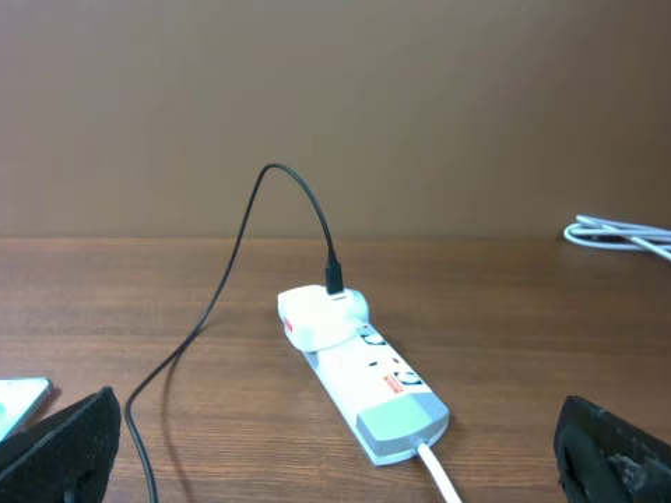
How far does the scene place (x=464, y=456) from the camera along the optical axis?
0.31 meters

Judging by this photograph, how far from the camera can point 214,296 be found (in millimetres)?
504

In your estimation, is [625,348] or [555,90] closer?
[625,348]

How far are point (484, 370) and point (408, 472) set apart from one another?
12.9 centimetres

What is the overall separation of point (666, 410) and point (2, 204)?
81.1 cm

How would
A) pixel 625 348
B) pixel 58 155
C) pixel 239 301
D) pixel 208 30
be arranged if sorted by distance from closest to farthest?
pixel 625 348
pixel 239 301
pixel 208 30
pixel 58 155

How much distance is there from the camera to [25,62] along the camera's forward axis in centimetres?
55.7

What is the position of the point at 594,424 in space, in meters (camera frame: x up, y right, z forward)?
(-0.031, 0.047, 0.081)

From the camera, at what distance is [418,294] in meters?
0.51

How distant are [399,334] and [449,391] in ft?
0.28

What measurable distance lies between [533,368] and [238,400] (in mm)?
252

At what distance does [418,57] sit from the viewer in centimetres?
54.9

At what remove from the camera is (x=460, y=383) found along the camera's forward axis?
0.38m

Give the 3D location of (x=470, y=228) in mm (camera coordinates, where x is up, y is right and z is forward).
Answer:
(33, 193, 647)

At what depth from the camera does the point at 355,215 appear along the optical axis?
0.64 m

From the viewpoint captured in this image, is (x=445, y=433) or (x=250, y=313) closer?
(x=445, y=433)

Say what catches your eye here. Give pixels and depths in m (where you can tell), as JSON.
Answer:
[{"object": "socket", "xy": [364, 370], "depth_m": 0.353}, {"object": "charger cable", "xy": [217, 292]}]

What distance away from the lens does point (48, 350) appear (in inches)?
16.47
